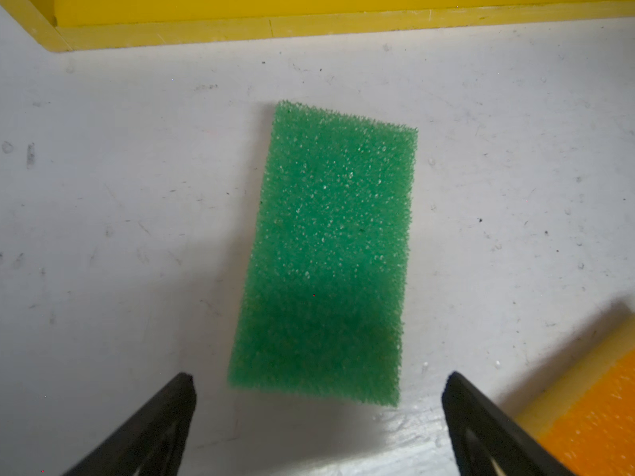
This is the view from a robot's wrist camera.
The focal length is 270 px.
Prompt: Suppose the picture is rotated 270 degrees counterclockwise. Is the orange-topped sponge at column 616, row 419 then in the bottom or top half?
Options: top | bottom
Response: bottom

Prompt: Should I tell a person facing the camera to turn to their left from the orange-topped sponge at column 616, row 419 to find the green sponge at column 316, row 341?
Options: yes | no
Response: no

